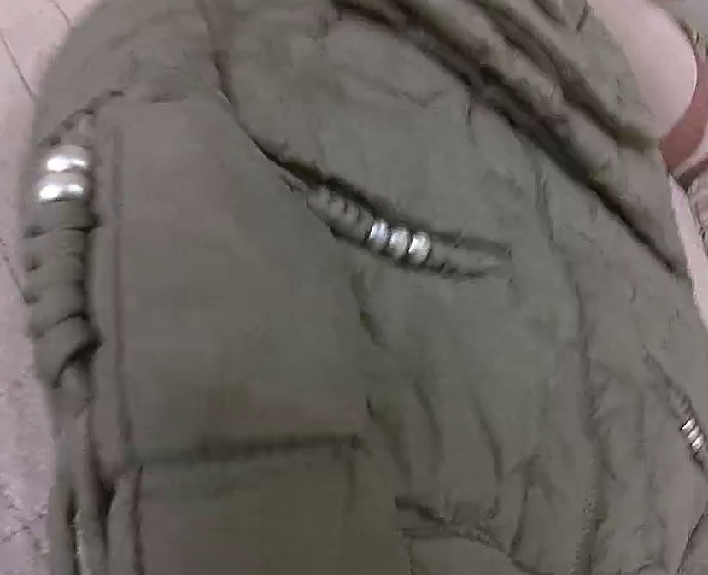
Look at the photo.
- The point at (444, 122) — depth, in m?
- about 0.257 metres
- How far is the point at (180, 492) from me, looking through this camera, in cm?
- about 6.8 centimetres
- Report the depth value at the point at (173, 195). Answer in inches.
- about 4.0 inches
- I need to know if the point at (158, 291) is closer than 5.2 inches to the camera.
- yes
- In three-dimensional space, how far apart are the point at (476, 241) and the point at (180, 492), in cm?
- about 17.6 centimetres
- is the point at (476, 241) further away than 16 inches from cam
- no
